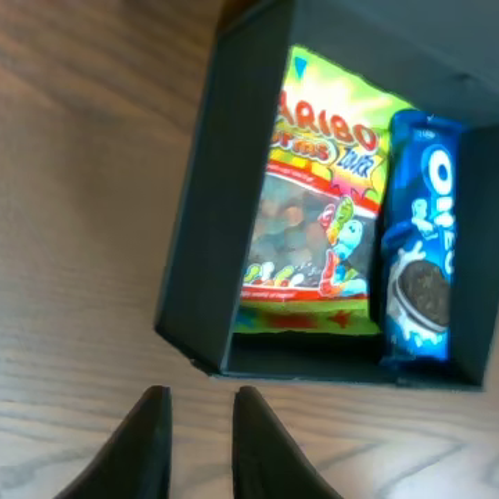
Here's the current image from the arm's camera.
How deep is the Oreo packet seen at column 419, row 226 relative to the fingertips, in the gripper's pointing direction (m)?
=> The Oreo packet seen at column 419, row 226: 0.204 m.
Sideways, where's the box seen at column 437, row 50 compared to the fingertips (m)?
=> That's 0.126 m to the right.
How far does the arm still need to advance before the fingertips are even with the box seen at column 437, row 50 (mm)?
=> Close to 187 mm.
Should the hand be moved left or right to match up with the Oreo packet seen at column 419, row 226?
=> Right.
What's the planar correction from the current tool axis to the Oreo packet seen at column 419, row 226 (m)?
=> You'd move 0.146 m to the right and 0.045 m down.
